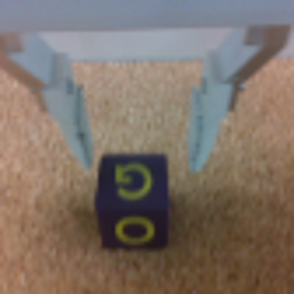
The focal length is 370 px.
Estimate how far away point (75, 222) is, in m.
0.208
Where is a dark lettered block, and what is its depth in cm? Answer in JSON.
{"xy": [131, 204], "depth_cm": 17.4}
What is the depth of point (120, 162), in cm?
18.8
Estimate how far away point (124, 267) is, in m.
0.191
